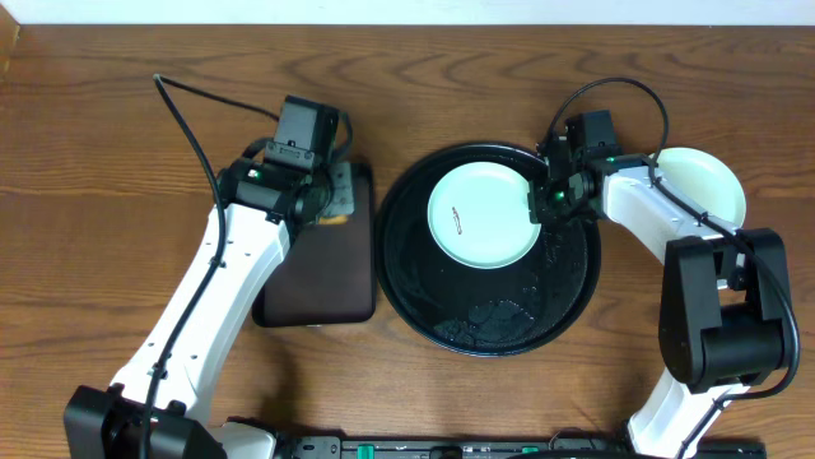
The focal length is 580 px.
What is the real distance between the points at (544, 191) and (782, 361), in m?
0.417
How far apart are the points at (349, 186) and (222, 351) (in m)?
0.286
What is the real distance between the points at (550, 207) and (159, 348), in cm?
58.9
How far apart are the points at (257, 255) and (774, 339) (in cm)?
43.5
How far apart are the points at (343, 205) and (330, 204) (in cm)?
1.6
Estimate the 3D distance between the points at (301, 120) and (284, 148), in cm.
3.2
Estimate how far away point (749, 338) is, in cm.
48.1
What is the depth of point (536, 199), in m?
0.847
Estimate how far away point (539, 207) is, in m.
0.847
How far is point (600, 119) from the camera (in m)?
0.745
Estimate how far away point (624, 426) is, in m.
0.704
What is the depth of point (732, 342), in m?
0.481
